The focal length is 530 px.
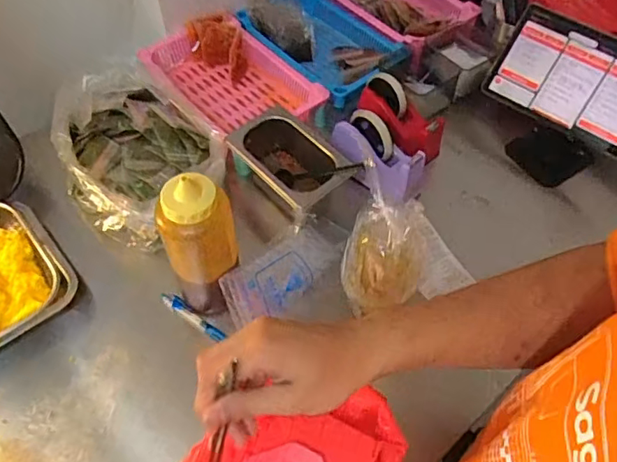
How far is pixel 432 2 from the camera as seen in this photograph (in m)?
1.05

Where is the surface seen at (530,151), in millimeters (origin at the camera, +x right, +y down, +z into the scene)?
(383, -138, 888)

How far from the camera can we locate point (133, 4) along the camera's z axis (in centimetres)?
82.5

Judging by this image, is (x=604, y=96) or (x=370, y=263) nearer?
(x=370, y=263)

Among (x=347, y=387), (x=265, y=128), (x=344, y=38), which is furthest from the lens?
(x=344, y=38)

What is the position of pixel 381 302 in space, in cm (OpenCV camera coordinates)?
(8.7, 8.4, 63.1)

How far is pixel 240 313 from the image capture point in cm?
67.6

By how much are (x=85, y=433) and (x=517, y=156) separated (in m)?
0.76

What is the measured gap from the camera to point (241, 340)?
37.8 cm

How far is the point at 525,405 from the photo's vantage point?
1.153 ft

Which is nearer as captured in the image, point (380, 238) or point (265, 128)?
point (380, 238)

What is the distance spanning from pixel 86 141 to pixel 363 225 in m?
0.45

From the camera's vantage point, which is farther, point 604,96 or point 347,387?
point 604,96

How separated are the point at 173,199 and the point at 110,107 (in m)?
0.33

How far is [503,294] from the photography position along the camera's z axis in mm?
414

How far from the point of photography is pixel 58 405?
0.64m

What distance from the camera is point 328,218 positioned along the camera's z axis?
741mm

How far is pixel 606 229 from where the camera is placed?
88.8 centimetres

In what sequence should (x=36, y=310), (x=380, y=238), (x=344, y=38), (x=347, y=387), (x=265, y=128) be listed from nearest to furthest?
(x=347, y=387)
(x=380, y=238)
(x=36, y=310)
(x=265, y=128)
(x=344, y=38)

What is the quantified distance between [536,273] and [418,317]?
105 millimetres

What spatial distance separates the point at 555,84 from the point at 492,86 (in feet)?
0.33

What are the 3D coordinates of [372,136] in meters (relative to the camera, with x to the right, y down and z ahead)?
(0.099, -0.145, 0.800)
